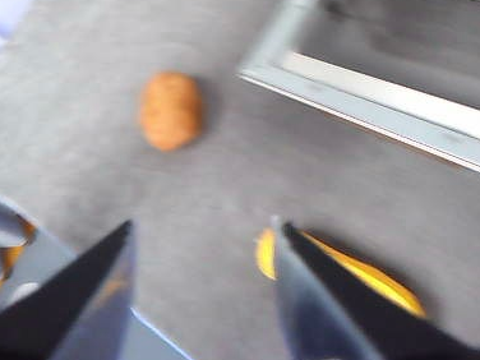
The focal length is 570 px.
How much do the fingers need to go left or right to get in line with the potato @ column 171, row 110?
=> left by 0.039 meters
